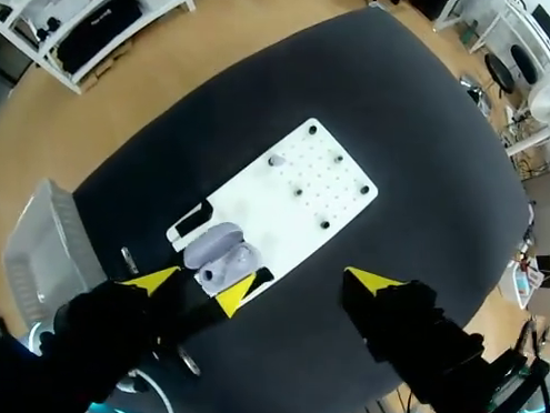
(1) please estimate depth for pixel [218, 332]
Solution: 32.5 centimeters
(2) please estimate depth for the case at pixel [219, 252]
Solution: 16.6 centimeters
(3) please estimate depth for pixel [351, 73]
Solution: 36.5 centimeters
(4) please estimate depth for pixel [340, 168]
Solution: 34.2 centimeters
